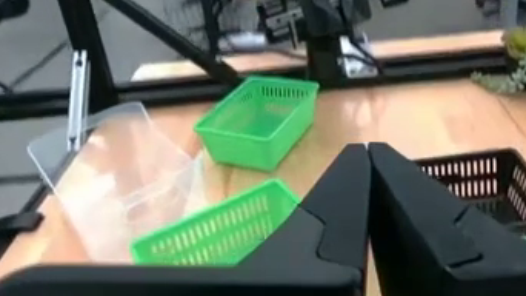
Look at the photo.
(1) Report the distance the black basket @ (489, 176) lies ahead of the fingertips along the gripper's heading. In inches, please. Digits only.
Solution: 13.8
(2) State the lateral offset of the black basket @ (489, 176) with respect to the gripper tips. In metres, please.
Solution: right 0.168
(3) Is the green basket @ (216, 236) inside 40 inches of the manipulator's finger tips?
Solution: Yes
